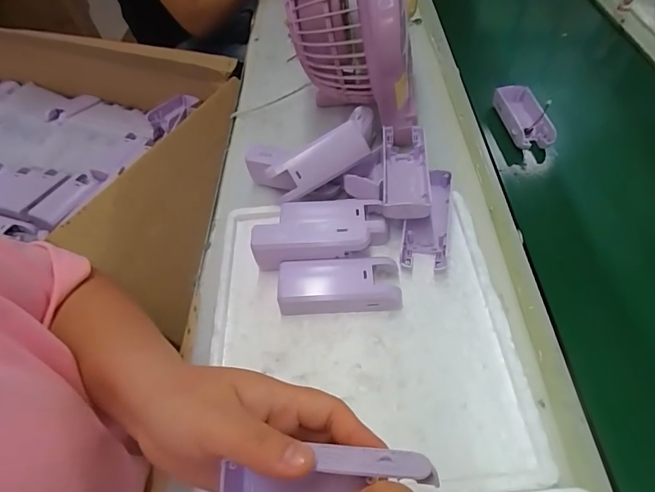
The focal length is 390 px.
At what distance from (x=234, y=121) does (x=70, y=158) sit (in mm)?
325

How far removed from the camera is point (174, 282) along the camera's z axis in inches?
19.43

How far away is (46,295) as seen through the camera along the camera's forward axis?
1.008 ft

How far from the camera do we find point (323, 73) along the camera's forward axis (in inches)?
16.94

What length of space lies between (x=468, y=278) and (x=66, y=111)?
78.8 cm

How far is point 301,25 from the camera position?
1.296 ft

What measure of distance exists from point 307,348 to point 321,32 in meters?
0.306

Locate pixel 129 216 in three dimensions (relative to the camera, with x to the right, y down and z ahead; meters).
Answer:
(-0.230, -0.034, 0.461)

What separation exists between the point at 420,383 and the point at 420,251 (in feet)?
0.423

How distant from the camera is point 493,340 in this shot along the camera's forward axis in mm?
325

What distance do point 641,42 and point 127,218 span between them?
2.742 ft

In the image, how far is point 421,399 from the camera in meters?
0.309

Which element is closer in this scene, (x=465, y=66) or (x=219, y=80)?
(x=219, y=80)

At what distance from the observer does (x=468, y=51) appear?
171.9 centimetres

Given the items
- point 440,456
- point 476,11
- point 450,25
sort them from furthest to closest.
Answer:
point 450,25 → point 476,11 → point 440,456

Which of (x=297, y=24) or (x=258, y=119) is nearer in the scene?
(x=297, y=24)

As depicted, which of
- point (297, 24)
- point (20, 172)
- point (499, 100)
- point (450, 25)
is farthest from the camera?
point (450, 25)

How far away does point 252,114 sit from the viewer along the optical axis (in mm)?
544

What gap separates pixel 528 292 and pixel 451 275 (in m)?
0.078

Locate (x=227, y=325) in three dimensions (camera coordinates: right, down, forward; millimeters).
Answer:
(-89, 71, 351)

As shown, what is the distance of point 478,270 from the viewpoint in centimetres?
36.6

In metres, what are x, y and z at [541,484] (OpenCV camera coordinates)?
(0.146, 0.162, 0.261)

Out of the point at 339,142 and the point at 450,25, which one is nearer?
the point at 339,142
